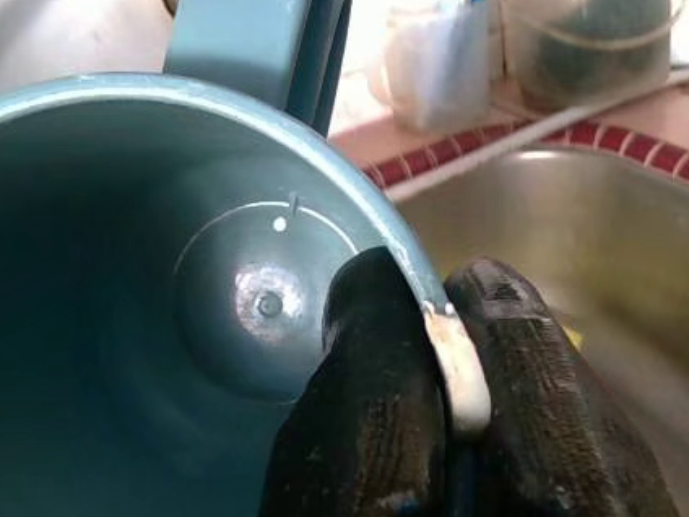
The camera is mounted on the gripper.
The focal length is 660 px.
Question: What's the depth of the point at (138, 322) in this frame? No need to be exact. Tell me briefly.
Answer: 143 mm, roughly.

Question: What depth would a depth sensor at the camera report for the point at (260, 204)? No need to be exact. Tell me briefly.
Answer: About 141 mm.

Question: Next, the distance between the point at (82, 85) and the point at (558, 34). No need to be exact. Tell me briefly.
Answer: Straight line: 366 mm.

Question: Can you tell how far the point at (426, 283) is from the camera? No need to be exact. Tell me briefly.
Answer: About 68 mm.

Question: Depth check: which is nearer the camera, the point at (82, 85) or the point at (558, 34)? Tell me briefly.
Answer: It looks like the point at (82, 85) is nearer.

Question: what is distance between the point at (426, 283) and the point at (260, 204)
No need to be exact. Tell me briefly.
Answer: About 79 mm, straight-line.

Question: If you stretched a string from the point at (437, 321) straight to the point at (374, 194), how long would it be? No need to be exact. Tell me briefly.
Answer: Around 15 mm.

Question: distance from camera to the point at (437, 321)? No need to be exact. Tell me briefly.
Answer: Approximately 68 mm.

